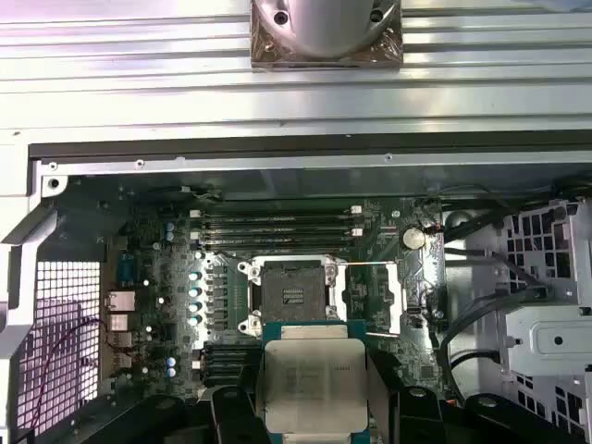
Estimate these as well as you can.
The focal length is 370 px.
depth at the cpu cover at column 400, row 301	33.9 centimetres.
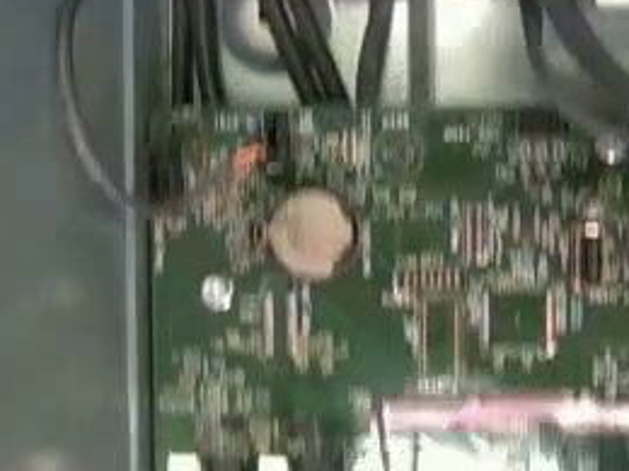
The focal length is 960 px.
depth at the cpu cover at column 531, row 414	22.5 centimetres.
